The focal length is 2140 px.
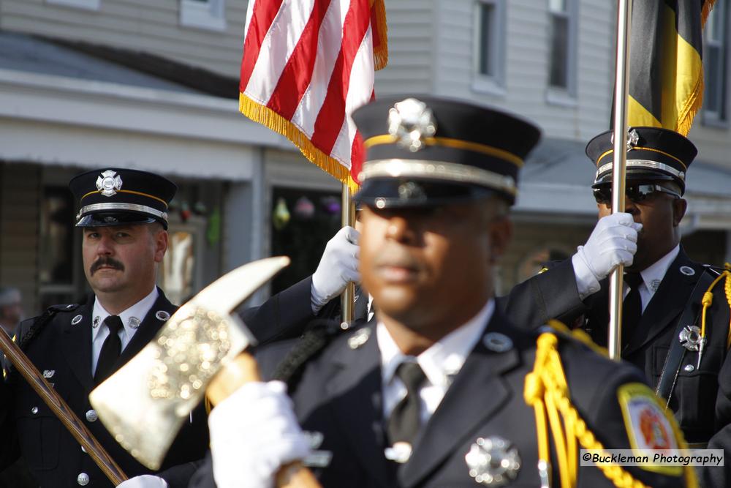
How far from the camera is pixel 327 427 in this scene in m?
4.48

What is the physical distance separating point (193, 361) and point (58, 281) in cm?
1604

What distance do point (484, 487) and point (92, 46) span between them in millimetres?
16564

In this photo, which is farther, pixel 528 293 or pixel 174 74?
pixel 174 74

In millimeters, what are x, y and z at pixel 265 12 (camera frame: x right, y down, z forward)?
(-431, -1000, 9250)

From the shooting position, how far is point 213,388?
435cm

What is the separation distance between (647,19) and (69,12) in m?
12.0

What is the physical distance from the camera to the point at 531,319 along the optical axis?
7375 mm

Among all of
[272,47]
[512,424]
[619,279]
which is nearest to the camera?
[512,424]

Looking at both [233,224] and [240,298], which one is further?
[233,224]

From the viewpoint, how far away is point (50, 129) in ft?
54.8

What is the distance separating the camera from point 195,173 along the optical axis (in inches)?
756

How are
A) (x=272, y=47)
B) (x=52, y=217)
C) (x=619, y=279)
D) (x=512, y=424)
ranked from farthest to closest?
(x=52, y=217)
(x=272, y=47)
(x=619, y=279)
(x=512, y=424)

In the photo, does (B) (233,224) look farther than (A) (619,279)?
Yes

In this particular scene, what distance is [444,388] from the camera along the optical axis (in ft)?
14.5

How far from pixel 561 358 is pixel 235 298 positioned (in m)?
0.69

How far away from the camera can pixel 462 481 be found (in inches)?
169

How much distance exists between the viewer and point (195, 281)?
22453mm

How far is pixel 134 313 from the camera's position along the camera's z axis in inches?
316

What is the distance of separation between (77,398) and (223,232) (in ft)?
47.4

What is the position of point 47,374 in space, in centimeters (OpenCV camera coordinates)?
(-116, 48, 785)

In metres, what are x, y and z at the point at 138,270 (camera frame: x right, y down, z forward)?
(-0.85, 0.10, 8.04)

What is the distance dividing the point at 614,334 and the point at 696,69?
247 centimetres
